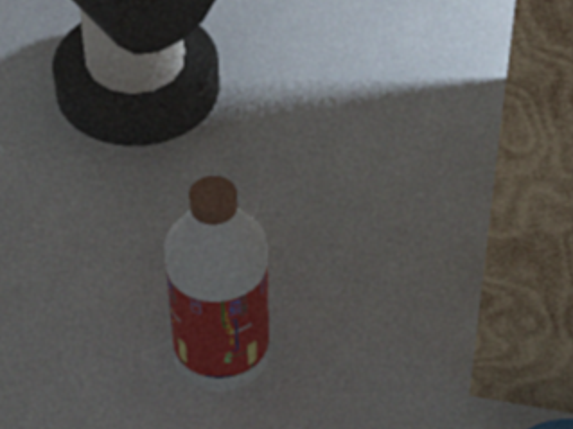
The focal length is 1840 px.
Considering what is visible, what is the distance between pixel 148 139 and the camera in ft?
4.616

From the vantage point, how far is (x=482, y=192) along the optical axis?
4.542 feet

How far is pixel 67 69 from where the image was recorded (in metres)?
1.422

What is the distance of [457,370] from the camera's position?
127.9 centimetres

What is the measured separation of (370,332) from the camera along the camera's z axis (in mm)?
1301

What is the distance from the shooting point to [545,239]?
1.123 meters

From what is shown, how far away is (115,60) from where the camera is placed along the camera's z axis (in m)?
1.381
